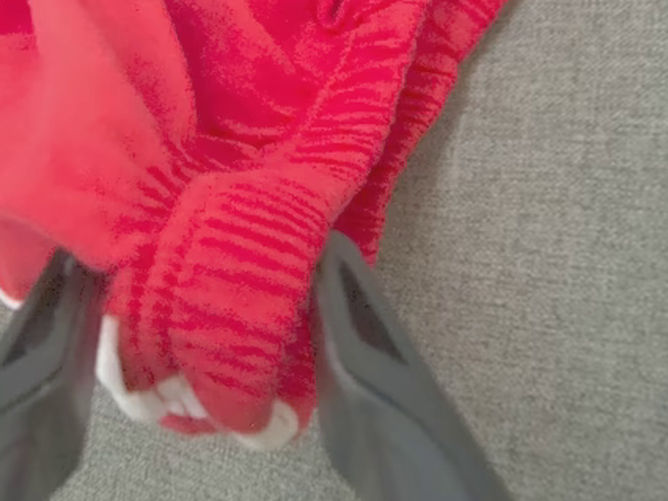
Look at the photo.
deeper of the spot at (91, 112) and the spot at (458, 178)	spot at (458, 178)
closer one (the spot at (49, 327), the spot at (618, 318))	spot at (49, 327)
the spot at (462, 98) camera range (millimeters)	166
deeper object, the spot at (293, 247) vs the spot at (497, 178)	spot at (497, 178)
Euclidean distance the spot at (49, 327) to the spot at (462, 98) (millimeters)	106
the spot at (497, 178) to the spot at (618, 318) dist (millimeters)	36
